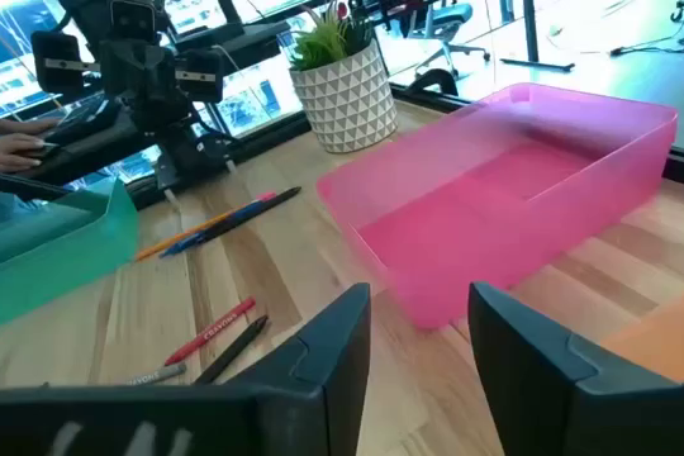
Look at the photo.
how much do we shift the wrist sideways to center the fingers on the pink bin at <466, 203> -> 70 mm to the right
Where does the red crayon sit laterally compared with the fingertips? -> 140 mm to the left
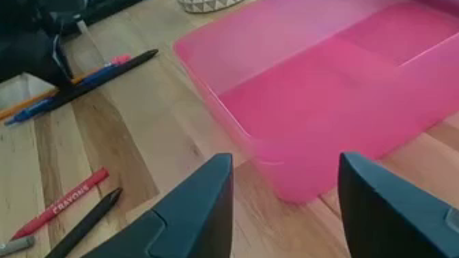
how much do we shift the wrist sideways to center the fingers on the black pen at <96, 215> -> 128 mm to the left
Where does the red crayon sit laterally compared with the fingertips? -> 140 mm to the left
